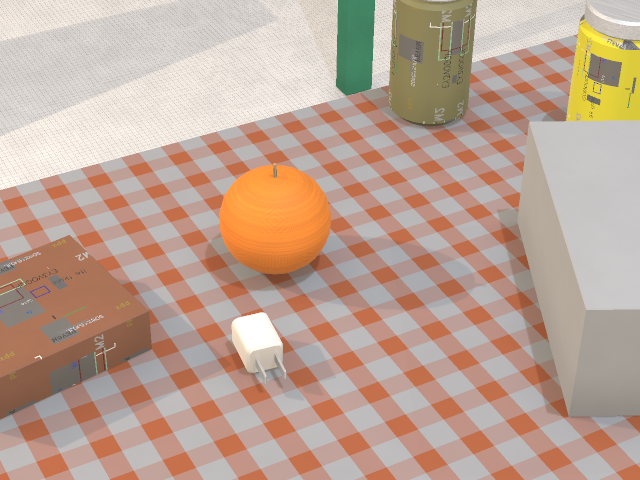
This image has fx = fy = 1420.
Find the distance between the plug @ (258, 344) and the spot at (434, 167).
around 267 mm
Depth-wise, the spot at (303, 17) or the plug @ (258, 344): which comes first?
the plug @ (258, 344)
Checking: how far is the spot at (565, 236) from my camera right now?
around 874 mm
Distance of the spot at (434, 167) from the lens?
around 1088 mm
